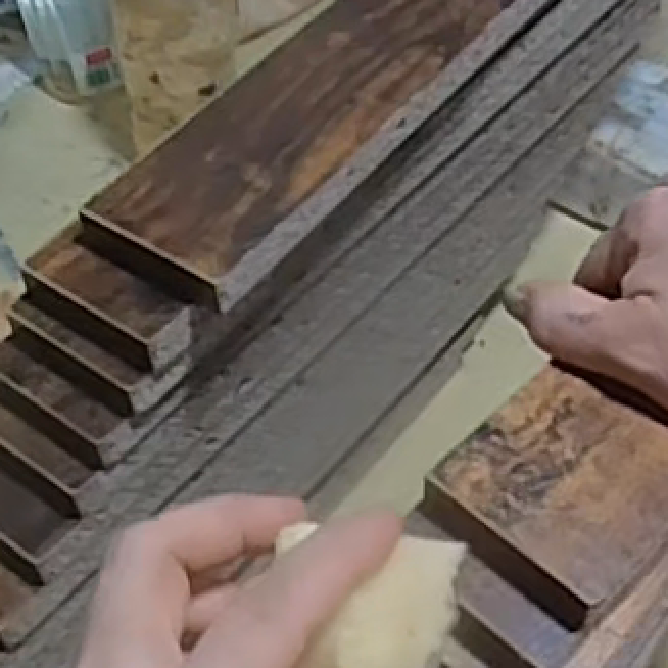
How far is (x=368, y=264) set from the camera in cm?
48.7

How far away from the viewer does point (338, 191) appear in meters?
0.406

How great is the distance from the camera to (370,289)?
0.500 metres

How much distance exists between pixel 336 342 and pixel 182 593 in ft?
0.755

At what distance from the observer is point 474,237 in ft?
1.894

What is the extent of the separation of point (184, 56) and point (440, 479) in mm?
417

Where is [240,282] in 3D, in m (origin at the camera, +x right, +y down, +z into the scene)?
(-0.030, -0.016, 0.378)

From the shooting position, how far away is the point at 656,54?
0.848 meters

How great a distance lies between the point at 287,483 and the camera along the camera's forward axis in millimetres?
529

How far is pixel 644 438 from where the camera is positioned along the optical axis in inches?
12.81

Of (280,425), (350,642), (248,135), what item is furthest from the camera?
(280,425)

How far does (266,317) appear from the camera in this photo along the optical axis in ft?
1.433

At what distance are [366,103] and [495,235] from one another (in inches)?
7.65

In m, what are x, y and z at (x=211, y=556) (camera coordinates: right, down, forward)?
(-0.031, 0.057, 0.290)

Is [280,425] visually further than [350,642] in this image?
Yes

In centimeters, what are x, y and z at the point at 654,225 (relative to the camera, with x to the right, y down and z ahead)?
(9.4, -3.2, 33.3)

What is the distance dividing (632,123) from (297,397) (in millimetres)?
327

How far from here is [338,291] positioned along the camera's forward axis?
1.562ft

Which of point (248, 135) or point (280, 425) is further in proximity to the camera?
point (280, 425)

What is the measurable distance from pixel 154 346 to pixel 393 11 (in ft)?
0.571

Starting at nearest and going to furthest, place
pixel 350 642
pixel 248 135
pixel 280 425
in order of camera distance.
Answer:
1. pixel 350 642
2. pixel 248 135
3. pixel 280 425

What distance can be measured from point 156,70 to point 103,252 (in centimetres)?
30.5
